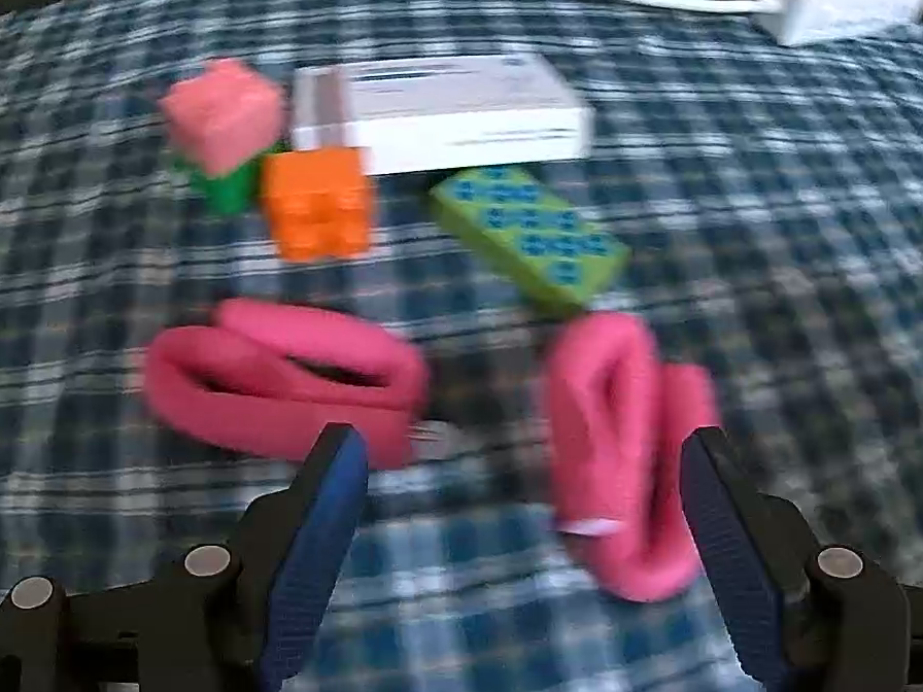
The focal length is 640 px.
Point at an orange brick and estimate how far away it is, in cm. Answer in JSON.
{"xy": [317, 201], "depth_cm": 18.1}
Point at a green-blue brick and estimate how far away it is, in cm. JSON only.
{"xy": [528, 242], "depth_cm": 20.0}
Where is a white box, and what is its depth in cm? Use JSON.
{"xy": [446, 108], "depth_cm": 20.6}
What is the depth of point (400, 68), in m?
0.24
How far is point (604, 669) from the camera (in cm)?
13.7
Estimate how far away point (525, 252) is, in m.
0.20
